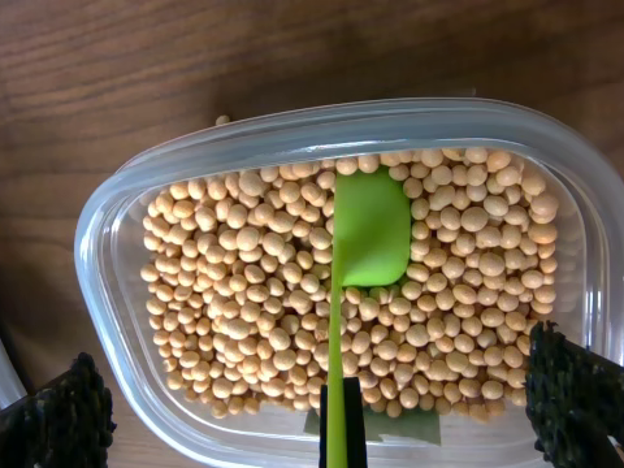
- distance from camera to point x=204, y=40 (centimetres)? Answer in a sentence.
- The depth is 17.3 centimetres.
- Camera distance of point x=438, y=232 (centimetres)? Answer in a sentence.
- The camera is 13.2 centimetres from point x=438, y=232.
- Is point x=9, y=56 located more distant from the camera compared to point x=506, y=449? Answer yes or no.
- yes
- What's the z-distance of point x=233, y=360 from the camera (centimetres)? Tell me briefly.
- Approximately 15.3 centimetres.
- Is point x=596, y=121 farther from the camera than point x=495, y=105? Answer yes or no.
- yes
